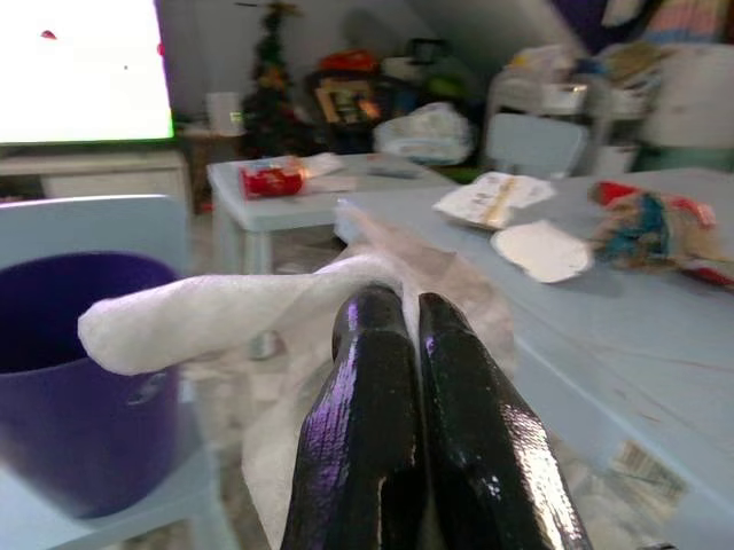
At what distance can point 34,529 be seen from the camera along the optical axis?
0.64m

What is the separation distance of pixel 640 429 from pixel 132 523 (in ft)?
2.32

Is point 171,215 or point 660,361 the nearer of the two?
point 660,361

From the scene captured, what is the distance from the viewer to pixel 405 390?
6.5 cm

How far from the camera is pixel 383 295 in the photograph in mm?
90

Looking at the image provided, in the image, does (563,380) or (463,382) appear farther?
(563,380)

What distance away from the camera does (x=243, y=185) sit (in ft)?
4.23

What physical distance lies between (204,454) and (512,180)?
2.133 ft

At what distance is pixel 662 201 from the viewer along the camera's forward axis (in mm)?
409

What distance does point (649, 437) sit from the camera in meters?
0.25

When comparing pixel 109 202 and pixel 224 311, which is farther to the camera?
pixel 109 202

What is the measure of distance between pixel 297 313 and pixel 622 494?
25.7 cm

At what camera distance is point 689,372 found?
29.8cm

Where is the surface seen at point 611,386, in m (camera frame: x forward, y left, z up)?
(0.281, -0.145, -0.069)

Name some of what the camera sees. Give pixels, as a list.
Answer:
- white crumpled tissue (208, 316)

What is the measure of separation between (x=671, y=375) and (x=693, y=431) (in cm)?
5.0

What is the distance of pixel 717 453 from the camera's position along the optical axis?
0.24 metres

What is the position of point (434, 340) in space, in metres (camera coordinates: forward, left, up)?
(0.075, -0.010, -0.011)
